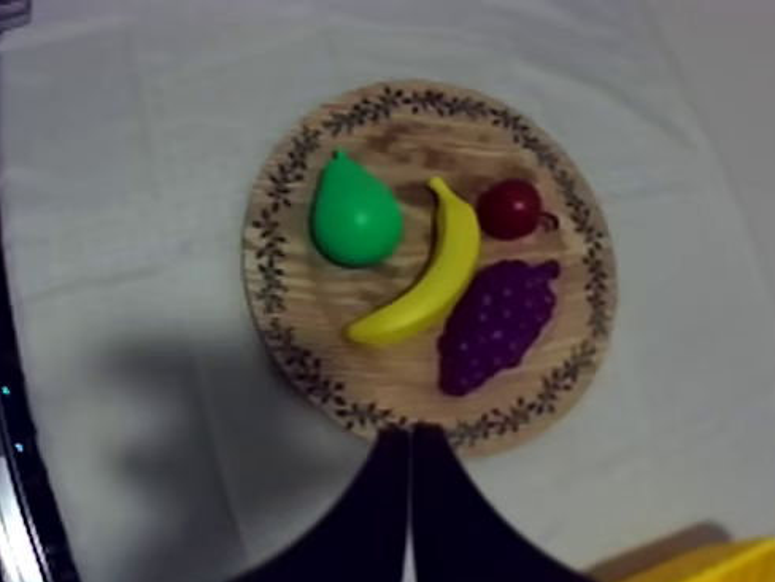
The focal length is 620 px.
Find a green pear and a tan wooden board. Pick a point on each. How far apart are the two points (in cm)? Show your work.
Green pear: at (354, 215), depth ≈ 41.3 cm
Tan wooden board: at (300, 318), depth ≈ 42.4 cm
Offset across the image ≈ 8.0 cm
Depth offset = 42.4 − 41.3 = 1.1 cm
Distance = √(offset across the image² + depth offset²) = √(8.0² + 1.1²) = 8.1 cm
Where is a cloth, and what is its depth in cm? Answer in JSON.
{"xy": [123, 193], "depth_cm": 40.4}
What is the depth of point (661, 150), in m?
0.59
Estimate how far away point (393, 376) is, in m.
0.44
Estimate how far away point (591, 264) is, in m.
0.51
